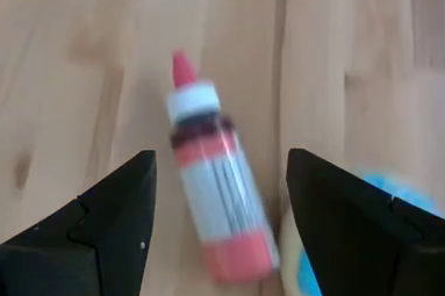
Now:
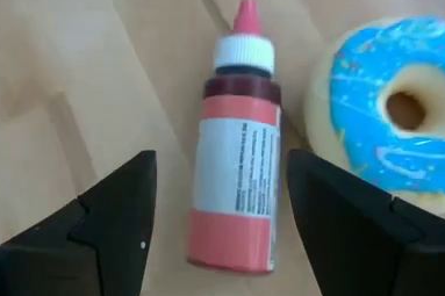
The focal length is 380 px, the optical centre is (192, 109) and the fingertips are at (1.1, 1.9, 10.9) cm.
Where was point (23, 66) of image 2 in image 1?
[105, 27]
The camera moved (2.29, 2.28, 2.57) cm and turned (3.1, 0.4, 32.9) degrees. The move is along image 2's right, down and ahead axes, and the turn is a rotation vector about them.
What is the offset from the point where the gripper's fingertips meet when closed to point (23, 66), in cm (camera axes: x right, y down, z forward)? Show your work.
Match in image 1: (105, 27)
Lens distortion: small
Without the rotation = (105, 27) rotated by (-3.1, -0.4, -32.9) degrees = (78, 108)
Disparity in x = 78 - 23 = 55 px
Pixels from centre = 78 - 192 = -114 px
Depth = (focal length × move right - pixels from centre × move ahead) / disparity = (380 × 2.29 - (-114) × 2.57) / 55 = (870.2 - (-292.98)) / 55 = 1163.18 / 55 = 21.1 cm
Right of the camera = (x - centre x) × depth / focal length = (23 - 192) × 21.1 / 380 = -9.4 cm
Down from the camera = (y - centre y) × depth / focal length = (66 - 109) × 21.1 / 380 = -2.4 cm
Offset = (right, down, depth) - fingertips = (-9.4, -2.4, 21.1) - (1.1, 1.9, 10.9) = (-10.5, -4.3, 10.2) cm
Between the fingers? no
